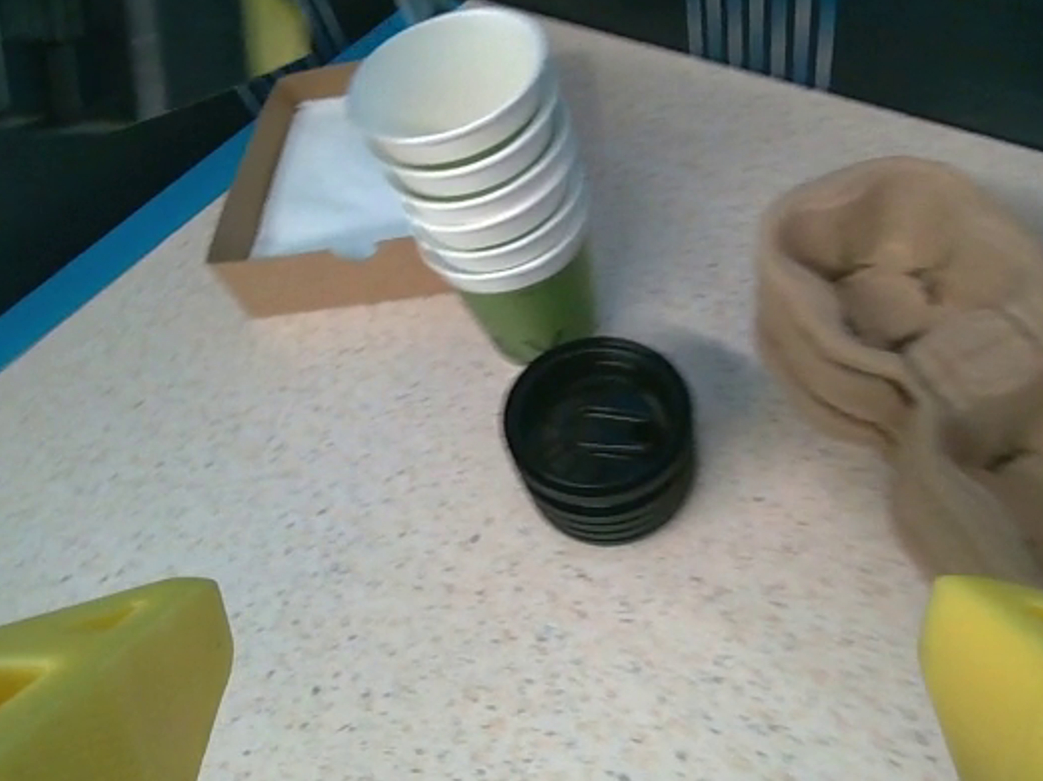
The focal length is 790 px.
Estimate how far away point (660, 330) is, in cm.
47.1
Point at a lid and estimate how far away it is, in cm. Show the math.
Pixel: (600, 438)
Endpoints: (506, 437), (692, 432)
Span in pixels = √((692 - 506)² + (437 - 432)²) = 186 px
Actual span ≈ 8.6 cm
Distance = focal length × actual span / span in pixels = 790 × 8.6 / 186 = 36.5 cm
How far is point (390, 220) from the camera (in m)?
0.560
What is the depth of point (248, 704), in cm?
38.3
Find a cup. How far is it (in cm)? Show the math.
Pixel: (452, 86)
Endpoints: (359, 127), (546, 47)
Span in pixels = √((546 - 359)² + (127 - 47)²) = 203 px
Actual span ≈ 8.6 cm
Distance = focal length × actual span / span in pixels = 790 × 8.6 / 203 = 33.5 cm
